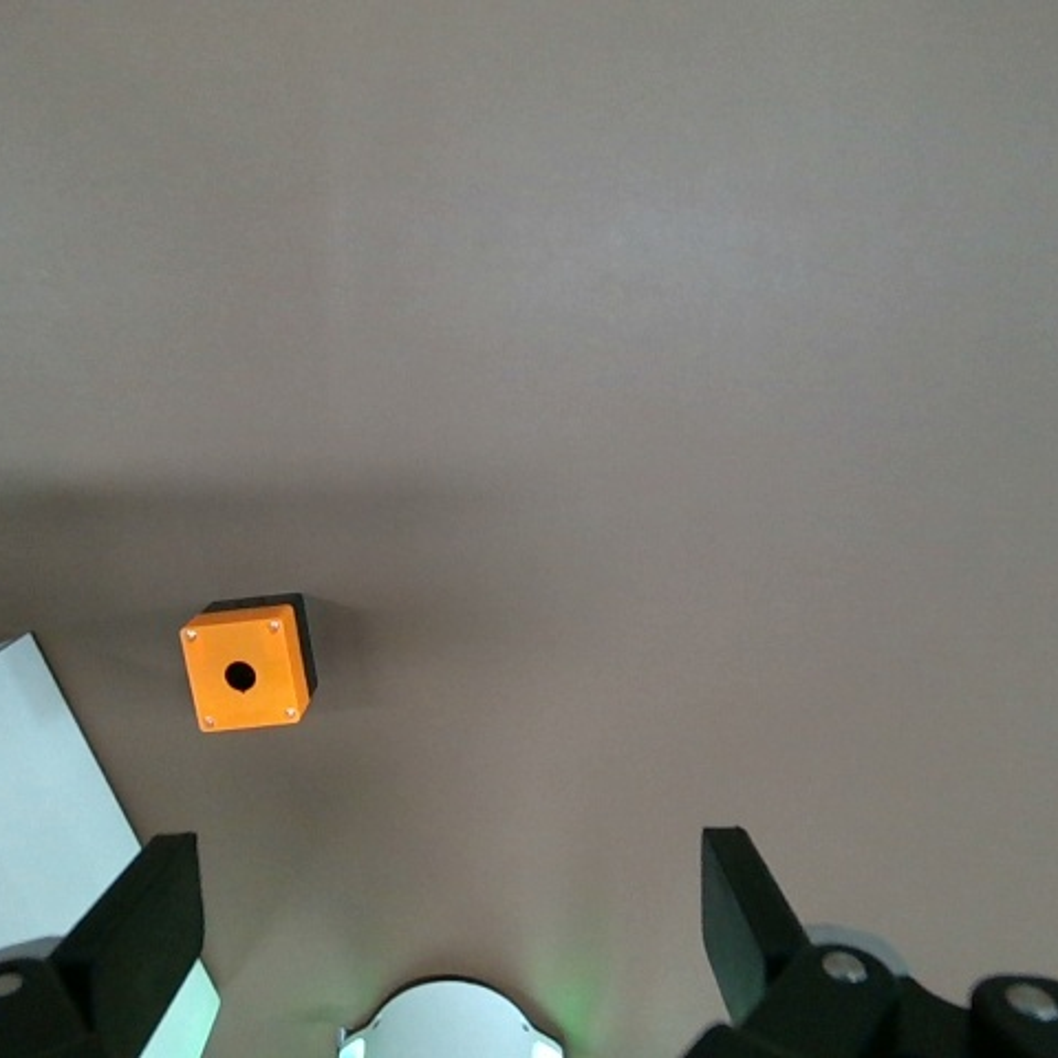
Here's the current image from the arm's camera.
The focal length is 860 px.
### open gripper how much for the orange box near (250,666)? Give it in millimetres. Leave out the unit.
83

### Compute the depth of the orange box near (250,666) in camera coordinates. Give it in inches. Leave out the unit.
23.0

